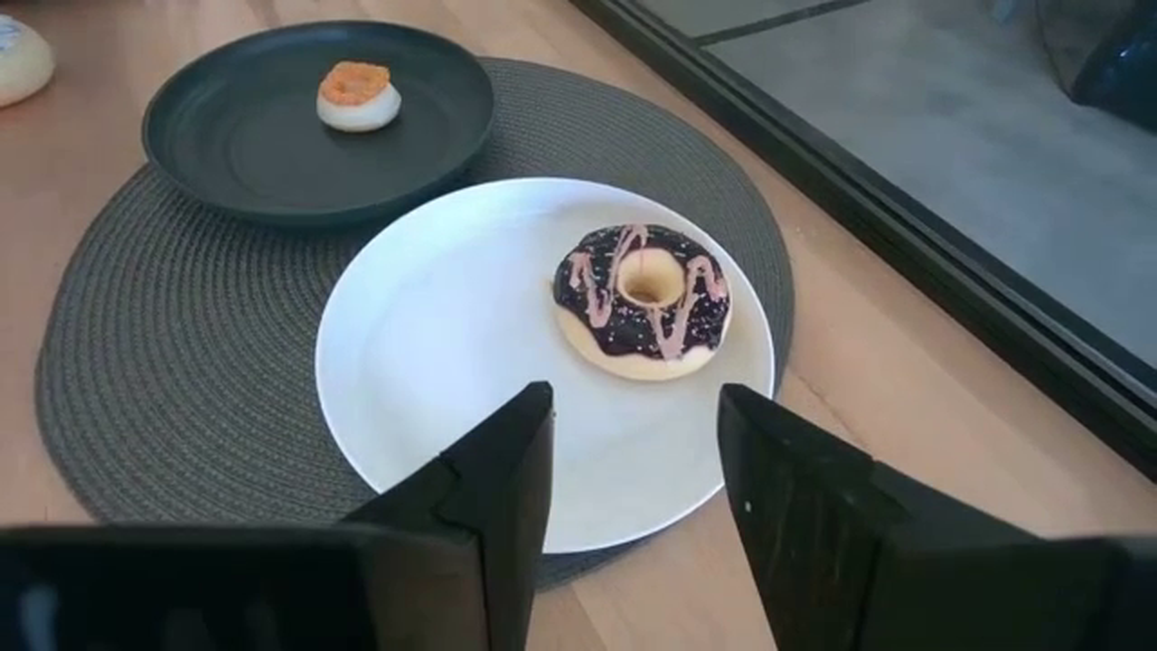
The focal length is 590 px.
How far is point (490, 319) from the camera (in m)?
0.27
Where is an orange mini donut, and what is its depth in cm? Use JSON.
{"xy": [355, 94], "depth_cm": 34.1}
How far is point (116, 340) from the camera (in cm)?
26.2
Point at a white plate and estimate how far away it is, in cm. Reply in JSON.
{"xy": [434, 398], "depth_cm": 24.5}
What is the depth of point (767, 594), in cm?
8.6
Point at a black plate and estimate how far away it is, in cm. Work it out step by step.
Location: (253, 154)
Edge pixels: (141, 133), (491, 116)
Apparent size = √((491 − 141)² + (133 − 116)²) = 350 px
Physical size ≈ 18.4 cm
Distance from the camera = focal length × physical size ÷ apparent size = 590 × 18.4 ÷ 350 = 31.0 cm
